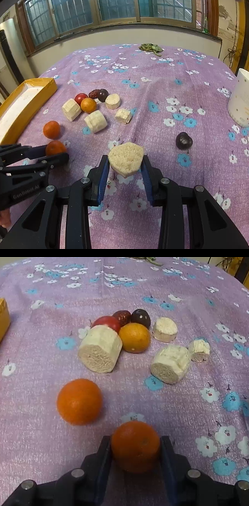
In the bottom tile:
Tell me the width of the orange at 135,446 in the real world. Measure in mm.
30 millimetres
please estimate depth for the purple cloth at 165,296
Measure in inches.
9.9 inches
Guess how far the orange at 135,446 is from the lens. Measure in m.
0.098 metres
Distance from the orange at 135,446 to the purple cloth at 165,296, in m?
0.257 metres
